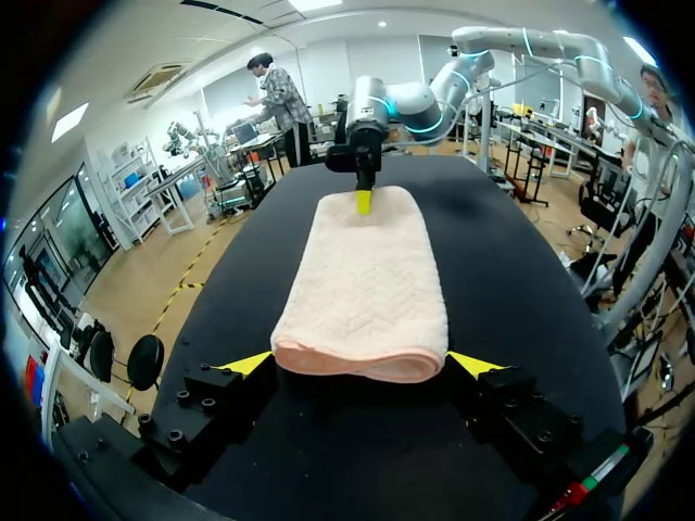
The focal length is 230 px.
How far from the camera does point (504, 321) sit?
24.8 cm

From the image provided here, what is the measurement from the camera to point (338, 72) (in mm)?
2994

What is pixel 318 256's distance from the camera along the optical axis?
1.099ft

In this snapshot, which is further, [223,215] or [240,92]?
[240,92]

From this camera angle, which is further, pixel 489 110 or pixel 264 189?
pixel 264 189

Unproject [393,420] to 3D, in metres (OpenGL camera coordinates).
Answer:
(0.037, -0.149, -0.189)

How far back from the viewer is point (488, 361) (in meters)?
0.22

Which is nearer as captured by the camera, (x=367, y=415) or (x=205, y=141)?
(x=367, y=415)

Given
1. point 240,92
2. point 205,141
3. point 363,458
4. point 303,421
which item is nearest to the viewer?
point 363,458

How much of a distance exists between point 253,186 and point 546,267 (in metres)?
2.56

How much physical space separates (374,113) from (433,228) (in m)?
0.26

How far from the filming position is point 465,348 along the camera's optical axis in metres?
0.23

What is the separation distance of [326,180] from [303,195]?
0.341 ft

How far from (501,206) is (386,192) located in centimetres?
28.4

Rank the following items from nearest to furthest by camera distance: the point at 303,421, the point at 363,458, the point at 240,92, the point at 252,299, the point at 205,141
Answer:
the point at 363,458 < the point at 303,421 < the point at 252,299 < the point at 205,141 < the point at 240,92

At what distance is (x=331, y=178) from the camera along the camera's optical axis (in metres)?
0.64

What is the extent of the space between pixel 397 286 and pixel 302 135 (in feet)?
6.90

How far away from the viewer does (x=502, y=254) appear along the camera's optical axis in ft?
1.10

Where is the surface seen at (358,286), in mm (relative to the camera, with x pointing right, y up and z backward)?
(3, -21, -285)

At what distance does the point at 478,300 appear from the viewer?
0.28 m

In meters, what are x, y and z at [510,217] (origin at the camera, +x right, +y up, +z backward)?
(0.337, 0.112, -0.412)

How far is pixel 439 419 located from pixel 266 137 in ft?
8.04

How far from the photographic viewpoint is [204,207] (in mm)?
2654
